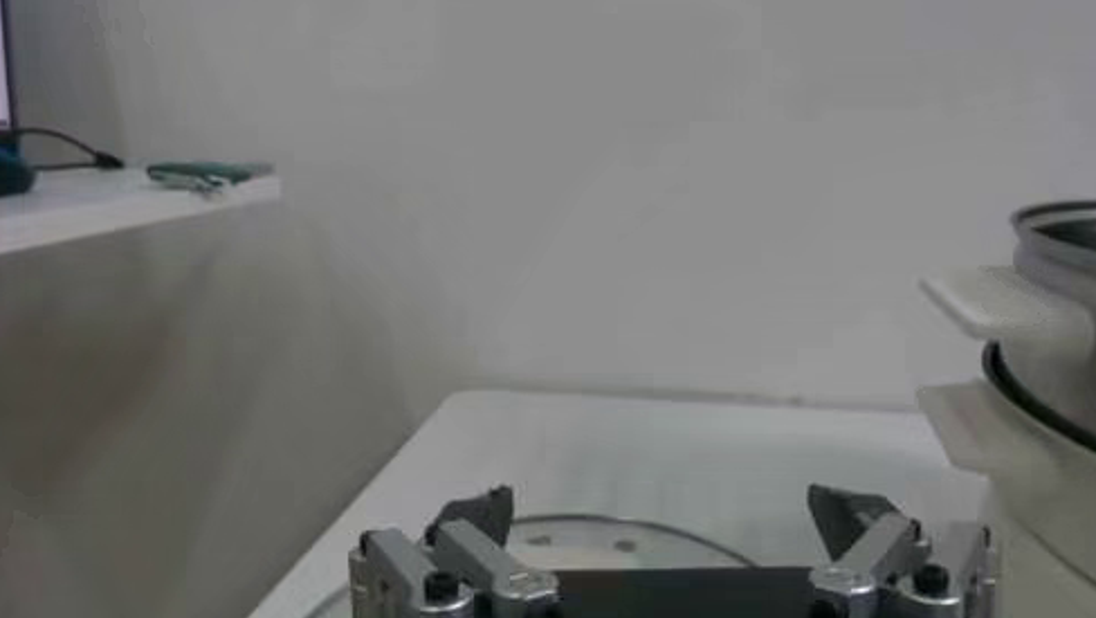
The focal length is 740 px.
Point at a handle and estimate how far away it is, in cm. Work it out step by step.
Location: (1000, 306)
Edge pixels: (922, 289), (1094, 323)
Span in the image = √((1094 - 922)² + (323 - 289)²) = 175 px
Real span ≈ 7.3 cm
Distance from the camera = focal length · real span / span in the image = 740 · 7.3 / 175 = 30.9 cm
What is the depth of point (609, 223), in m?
0.67
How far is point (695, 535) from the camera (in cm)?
47.0
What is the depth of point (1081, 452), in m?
0.28
